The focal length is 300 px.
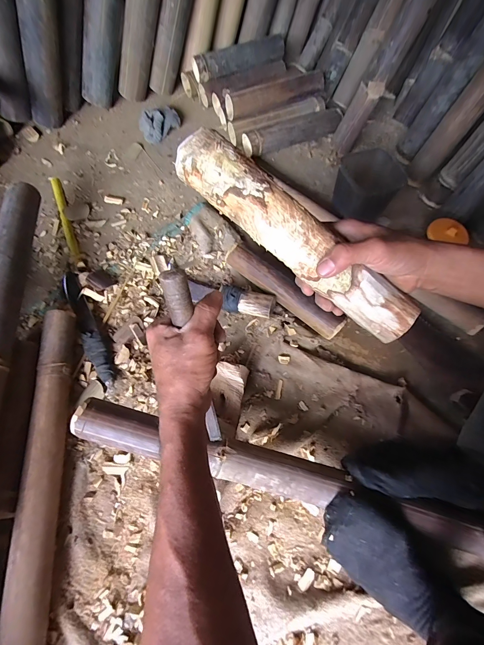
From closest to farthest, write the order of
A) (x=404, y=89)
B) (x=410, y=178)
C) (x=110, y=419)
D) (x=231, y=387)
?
1. (x=110, y=419)
2. (x=231, y=387)
3. (x=410, y=178)
4. (x=404, y=89)

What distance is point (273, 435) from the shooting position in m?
0.507

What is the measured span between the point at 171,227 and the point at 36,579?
63.5 centimetres

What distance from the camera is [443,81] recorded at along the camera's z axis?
26.55 inches

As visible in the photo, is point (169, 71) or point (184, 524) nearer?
point (184, 524)

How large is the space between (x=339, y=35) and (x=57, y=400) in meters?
1.084

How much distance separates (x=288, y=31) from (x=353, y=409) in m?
1.099

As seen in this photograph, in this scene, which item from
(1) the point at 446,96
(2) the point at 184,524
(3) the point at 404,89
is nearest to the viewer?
(2) the point at 184,524

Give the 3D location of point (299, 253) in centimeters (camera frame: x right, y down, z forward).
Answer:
(6.2, -7.5, 31.9)

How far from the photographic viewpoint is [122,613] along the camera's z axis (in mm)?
406

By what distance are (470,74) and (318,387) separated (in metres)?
0.710

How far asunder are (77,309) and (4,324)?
127mm

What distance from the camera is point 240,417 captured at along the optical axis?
52.3 cm

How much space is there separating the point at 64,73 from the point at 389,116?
89.4cm

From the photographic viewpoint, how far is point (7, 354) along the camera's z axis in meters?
0.463

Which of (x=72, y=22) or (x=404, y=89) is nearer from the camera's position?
(x=72, y=22)

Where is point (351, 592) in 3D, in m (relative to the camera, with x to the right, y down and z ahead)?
(0.156, 0.386, 0.423)

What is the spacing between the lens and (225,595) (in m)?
0.209

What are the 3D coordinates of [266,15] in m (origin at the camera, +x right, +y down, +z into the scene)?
(0.070, -0.861, 0.830)

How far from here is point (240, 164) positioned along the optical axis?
0.301 meters

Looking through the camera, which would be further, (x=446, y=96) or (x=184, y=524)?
(x=446, y=96)

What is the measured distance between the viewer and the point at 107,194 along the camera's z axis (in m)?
0.717

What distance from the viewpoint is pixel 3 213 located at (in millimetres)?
545
